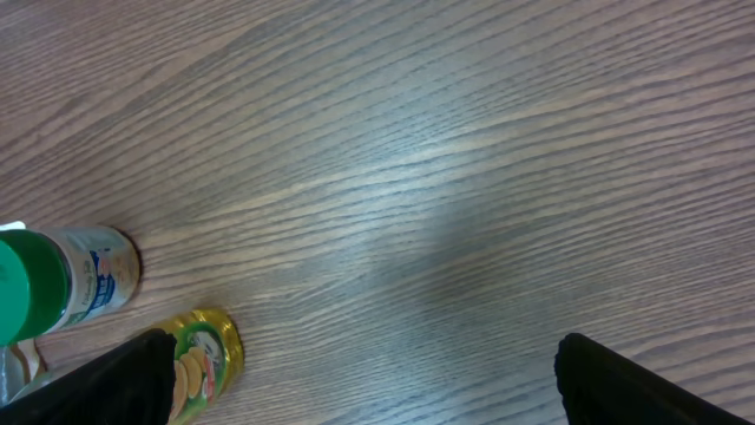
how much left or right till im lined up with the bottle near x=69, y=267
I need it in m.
0.186m to the left.

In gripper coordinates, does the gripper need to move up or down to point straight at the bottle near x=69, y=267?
Down.

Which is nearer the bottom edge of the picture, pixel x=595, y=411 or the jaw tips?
Pixel x=595, y=411.

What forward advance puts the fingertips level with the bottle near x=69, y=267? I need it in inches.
Approximately 4.8in.

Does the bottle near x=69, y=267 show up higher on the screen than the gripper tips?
Yes.

